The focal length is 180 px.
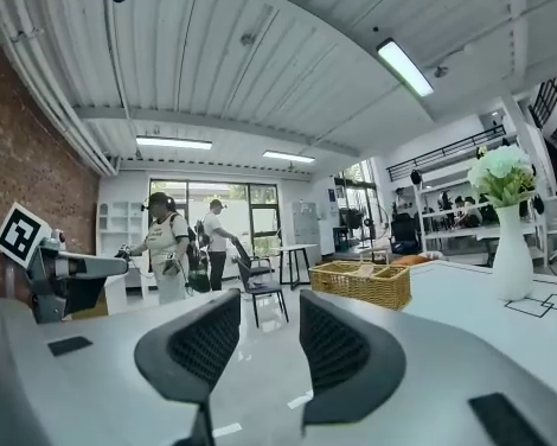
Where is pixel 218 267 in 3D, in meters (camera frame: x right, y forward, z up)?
(-0.970, 2.822, -0.741)

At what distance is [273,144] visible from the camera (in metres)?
3.559

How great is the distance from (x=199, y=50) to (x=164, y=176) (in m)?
3.289

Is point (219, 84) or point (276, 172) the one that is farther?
point (276, 172)

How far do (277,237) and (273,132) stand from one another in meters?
3.162

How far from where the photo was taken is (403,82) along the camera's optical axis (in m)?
1.728

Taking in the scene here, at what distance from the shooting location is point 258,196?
5128 millimetres

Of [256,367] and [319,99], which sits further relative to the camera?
[319,99]

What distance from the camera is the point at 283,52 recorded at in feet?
4.784

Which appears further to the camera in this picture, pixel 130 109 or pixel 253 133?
pixel 253 133

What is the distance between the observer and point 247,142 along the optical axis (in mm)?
3386

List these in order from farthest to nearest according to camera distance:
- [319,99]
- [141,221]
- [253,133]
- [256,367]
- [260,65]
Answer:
[141,221]
[253,133]
[319,99]
[260,65]
[256,367]

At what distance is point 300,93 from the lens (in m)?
2.138

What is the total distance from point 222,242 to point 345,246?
13.720 feet

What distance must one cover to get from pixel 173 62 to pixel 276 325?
3.218 meters

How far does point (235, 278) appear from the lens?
14.264 feet

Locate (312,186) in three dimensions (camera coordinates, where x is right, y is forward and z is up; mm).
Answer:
(1112, 5707, 1169)

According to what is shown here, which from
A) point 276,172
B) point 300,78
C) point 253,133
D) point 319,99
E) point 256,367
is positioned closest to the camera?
point 256,367

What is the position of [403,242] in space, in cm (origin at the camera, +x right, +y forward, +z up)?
(247.5, 319.1, -43.1)

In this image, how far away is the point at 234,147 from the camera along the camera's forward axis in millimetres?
3498

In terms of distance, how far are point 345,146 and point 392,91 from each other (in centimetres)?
195.4

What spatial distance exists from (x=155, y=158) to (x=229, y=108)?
239.0 cm

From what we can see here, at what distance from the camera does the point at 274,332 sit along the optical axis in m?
1.819
